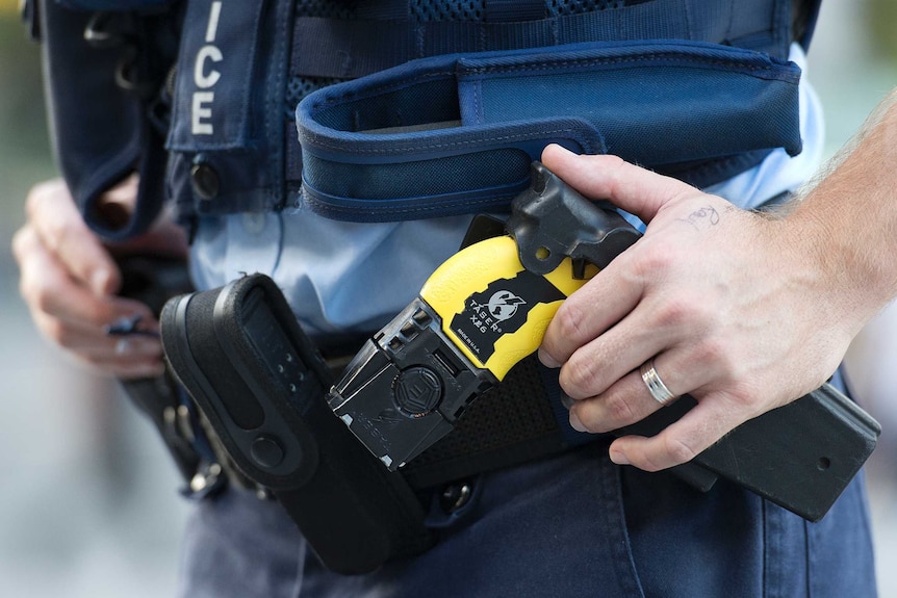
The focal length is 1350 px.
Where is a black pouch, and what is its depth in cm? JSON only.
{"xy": [288, 424], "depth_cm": 58.6}
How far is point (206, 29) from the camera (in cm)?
63.1
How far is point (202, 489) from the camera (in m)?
0.768
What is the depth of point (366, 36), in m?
0.585
